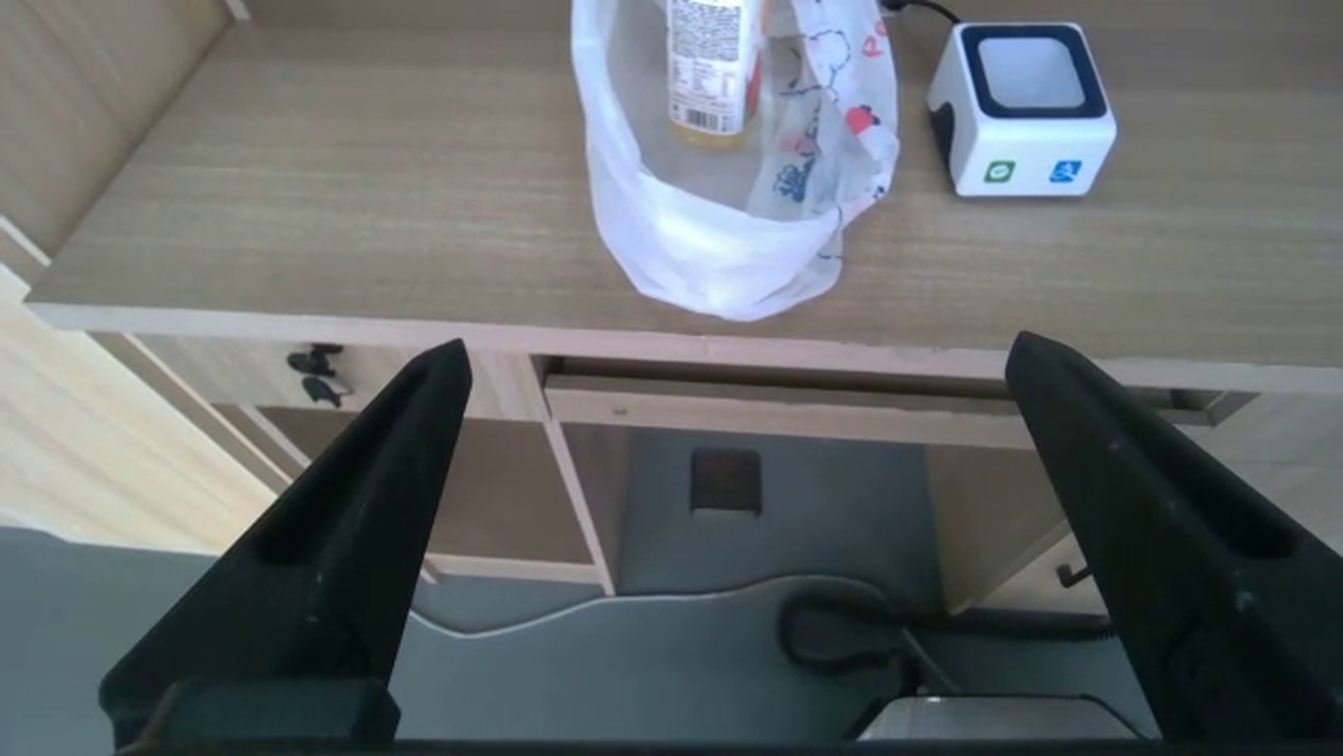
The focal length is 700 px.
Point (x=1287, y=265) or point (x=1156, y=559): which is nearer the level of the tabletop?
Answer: point (x=1287, y=265)
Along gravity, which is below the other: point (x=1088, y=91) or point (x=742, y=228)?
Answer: point (x=1088, y=91)
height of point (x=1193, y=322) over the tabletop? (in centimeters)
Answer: 0.0 cm
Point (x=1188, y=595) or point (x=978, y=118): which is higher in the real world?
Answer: point (x=1188, y=595)
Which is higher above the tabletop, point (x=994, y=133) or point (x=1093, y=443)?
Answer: point (x=1093, y=443)
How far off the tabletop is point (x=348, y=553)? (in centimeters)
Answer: 25.2 cm
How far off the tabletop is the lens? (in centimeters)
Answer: 33.2 cm
